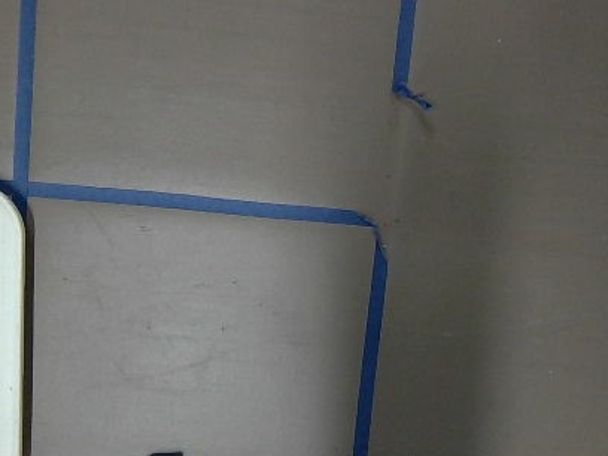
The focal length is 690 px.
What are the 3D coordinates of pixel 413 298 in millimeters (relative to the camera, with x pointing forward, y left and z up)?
(467, -75, -48)

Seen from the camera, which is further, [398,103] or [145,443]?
[145,443]

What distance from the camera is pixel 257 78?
17.75 inches

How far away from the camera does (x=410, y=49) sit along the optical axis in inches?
17.50

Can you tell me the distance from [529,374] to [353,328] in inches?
4.98

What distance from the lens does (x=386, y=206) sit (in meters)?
0.459

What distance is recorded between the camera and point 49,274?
47.4 centimetres

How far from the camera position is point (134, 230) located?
1.534 feet

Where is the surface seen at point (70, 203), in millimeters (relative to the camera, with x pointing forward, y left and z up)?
(467, 153, 16)

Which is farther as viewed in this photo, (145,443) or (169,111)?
(145,443)

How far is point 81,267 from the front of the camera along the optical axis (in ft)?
1.550

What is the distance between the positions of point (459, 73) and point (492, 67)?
22mm

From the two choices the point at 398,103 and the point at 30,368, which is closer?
the point at 398,103

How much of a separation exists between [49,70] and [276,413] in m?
0.272

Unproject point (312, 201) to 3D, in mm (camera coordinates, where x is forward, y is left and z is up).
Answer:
(461, -6, 17)

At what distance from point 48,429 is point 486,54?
0.390 meters

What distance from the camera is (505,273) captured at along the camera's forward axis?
46.2 cm

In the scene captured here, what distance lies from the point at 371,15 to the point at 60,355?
0.308 metres

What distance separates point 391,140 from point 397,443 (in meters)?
0.210

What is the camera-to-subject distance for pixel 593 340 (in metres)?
0.467

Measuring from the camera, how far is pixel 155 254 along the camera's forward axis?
0.469 meters
